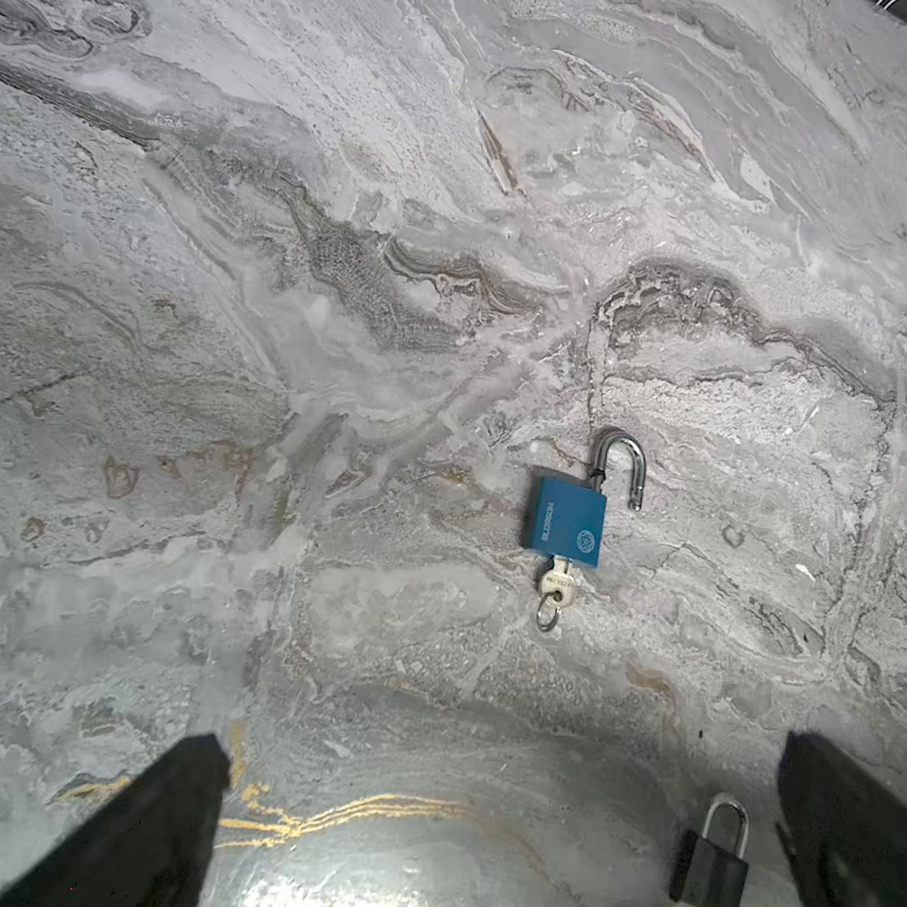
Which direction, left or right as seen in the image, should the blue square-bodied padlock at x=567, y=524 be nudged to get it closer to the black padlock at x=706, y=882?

right

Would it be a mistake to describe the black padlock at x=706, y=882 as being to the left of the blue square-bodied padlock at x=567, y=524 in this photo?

yes

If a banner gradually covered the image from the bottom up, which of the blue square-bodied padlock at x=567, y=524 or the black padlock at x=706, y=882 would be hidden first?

the black padlock

